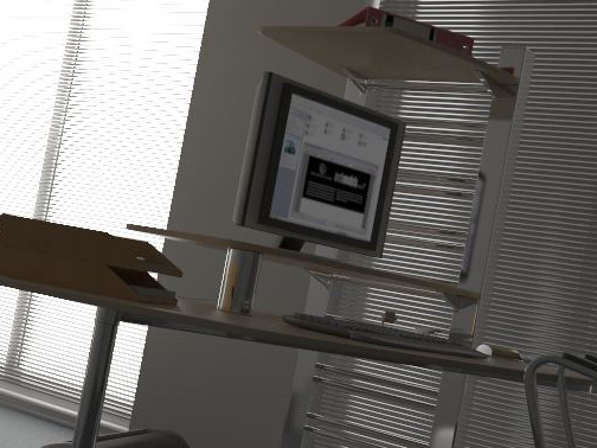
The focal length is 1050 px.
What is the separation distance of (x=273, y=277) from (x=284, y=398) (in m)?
0.49

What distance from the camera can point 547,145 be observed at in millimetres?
3795

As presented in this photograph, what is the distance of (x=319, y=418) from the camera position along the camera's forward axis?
122 inches

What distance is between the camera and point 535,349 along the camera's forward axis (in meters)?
3.70

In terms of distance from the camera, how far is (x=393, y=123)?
2822 mm

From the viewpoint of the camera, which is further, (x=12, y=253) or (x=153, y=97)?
(x=153, y=97)

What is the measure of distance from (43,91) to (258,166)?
10.1 ft

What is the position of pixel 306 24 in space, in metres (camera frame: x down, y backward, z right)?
(-0.82, -4.36, 0.03)

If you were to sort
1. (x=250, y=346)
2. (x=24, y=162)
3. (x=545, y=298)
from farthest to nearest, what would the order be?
(x=24, y=162), (x=250, y=346), (x=545, y=298)

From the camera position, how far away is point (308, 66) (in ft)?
14.2

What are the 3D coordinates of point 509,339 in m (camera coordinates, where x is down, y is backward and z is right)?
(0.41, -3.76, 0.75)

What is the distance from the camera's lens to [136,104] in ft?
16.0

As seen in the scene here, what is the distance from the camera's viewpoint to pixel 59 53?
5.40 m

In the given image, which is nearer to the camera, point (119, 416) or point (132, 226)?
point (132, 226)

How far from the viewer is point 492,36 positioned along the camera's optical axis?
3.99 metres

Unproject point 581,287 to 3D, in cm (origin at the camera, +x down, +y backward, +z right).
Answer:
(22, -365, 96)

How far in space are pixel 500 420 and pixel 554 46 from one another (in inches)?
52.8

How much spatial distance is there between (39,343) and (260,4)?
6.33 ft

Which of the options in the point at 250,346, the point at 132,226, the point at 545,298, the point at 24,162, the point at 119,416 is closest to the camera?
the point at 132,226

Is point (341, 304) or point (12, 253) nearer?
point (12, 253)

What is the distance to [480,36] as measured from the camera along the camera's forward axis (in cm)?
401

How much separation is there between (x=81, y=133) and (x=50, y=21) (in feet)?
2.25

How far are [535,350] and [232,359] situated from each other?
4.11 feet
